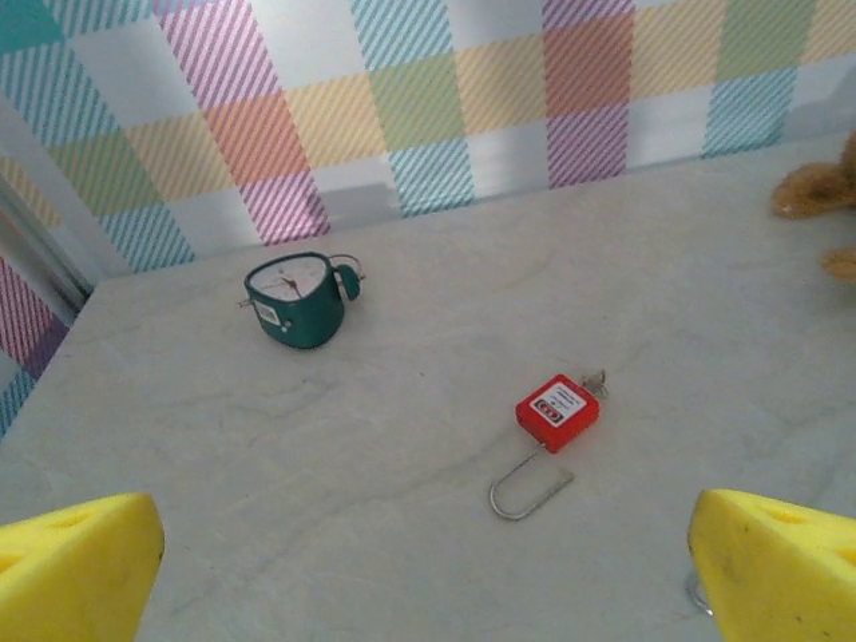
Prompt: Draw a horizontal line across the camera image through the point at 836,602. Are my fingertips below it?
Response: No

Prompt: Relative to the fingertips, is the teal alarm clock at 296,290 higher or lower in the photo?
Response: Higher

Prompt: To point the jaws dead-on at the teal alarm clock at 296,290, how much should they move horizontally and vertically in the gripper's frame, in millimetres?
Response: Left by 113 millimetres, then down by 112 millimetres

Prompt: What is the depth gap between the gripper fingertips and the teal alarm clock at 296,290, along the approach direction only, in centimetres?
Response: Around 37.6 centimetres

